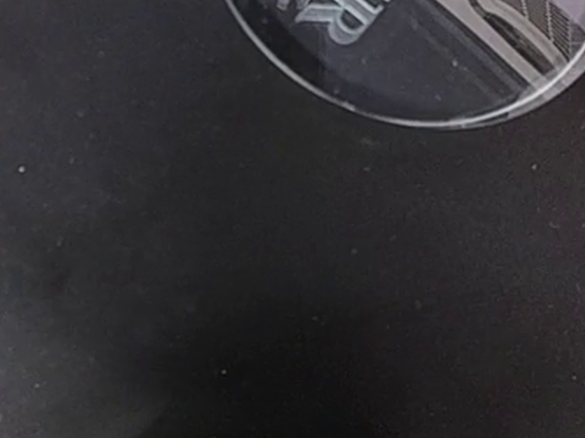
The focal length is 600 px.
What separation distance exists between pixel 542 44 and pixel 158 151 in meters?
0.06

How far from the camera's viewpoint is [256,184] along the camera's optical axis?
79 mm

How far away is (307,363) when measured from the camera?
0.282ft

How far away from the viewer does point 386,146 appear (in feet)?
0.26

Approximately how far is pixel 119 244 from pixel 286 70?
3.3cm

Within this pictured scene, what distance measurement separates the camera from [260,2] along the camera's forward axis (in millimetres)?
73

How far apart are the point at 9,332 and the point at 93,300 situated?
15mm

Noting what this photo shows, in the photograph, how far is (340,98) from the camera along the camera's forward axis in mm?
77

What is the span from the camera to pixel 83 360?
84 millimetres

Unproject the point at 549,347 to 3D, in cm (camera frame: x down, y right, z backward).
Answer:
(2.1, 4.1, -8.9)

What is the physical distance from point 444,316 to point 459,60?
0.04 metres

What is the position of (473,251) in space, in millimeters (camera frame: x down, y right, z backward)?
(5, 26, -84)

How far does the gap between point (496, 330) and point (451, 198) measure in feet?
0.07

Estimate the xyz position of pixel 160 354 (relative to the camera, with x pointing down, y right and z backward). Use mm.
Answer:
(20, -19, -84)

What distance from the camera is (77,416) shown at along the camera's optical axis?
0.09 metres

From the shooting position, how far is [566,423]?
0.09 m

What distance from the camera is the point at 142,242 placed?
3.16 inches
